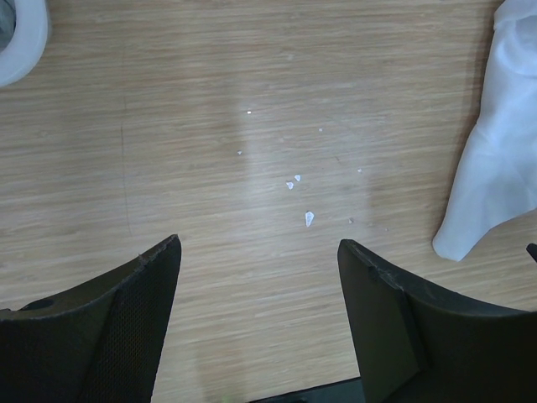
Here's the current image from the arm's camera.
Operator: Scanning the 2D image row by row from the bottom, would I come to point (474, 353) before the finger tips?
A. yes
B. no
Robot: A.
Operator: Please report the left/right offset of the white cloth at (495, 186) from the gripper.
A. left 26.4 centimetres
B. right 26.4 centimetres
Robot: B.
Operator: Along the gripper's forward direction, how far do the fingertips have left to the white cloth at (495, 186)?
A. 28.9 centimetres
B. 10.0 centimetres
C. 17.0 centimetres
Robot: C.
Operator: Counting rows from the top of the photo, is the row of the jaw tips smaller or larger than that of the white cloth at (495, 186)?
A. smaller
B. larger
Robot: B.
